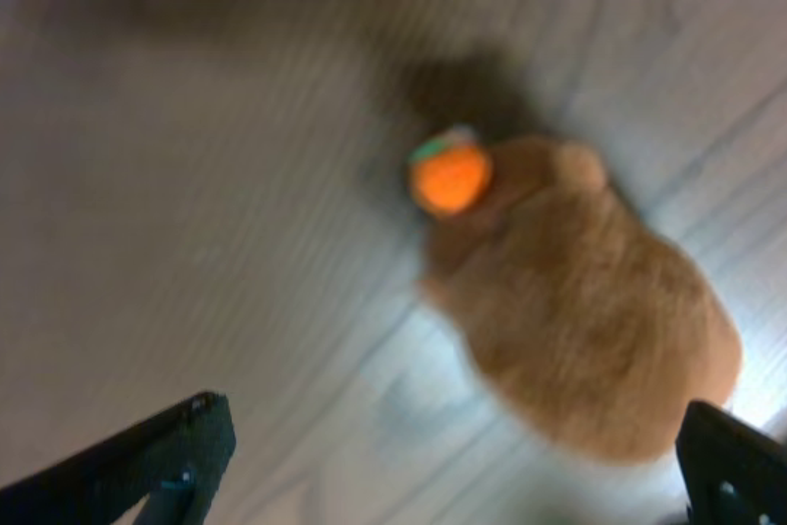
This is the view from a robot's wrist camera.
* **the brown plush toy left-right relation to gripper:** Right
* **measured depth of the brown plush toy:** 140 millimeters
